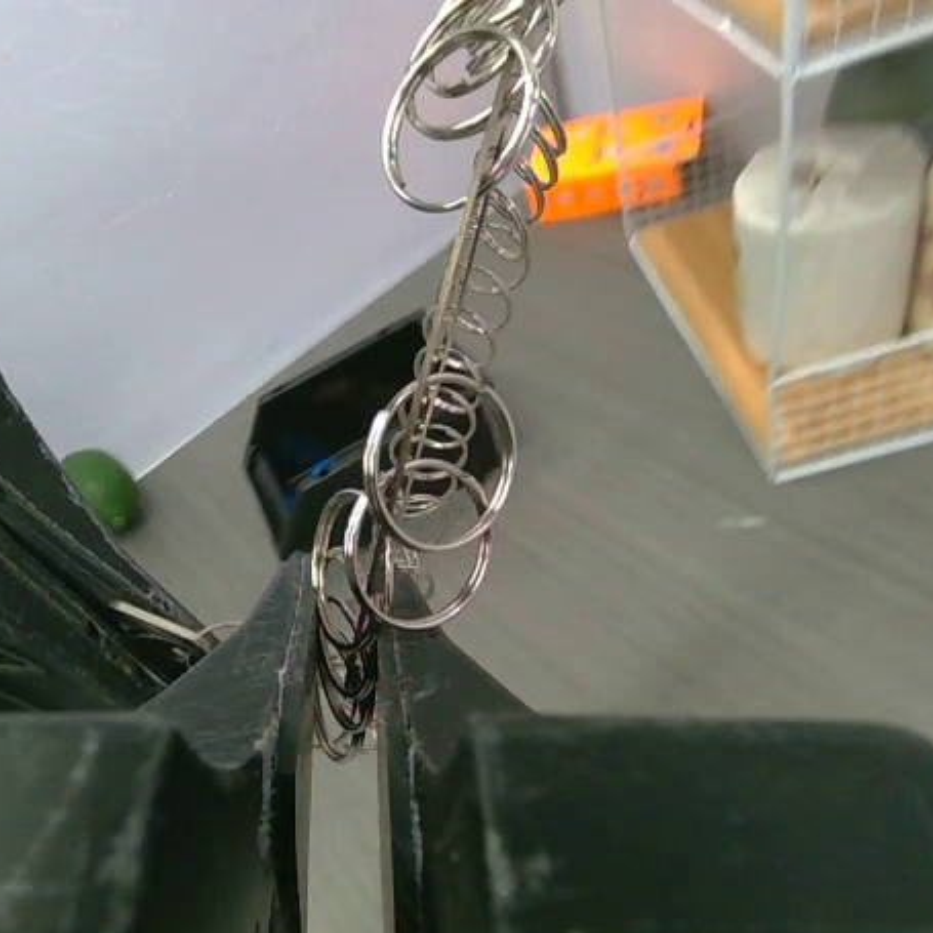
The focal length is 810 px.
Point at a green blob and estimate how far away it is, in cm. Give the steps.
Position in the image: (99, 472)
Edges: (82, 449), (132, 524)
Size in pixels = √((132 − 82)² + (524 − 449)²) = 90 px
Real size ≈ 7.5 cm
Distance = focal length × real size ÷ size in pixels = 810 × 7.5 ÷ 90 = 67.5 cm
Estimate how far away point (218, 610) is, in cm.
57.9
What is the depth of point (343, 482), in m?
0.518
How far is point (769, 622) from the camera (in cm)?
42.3
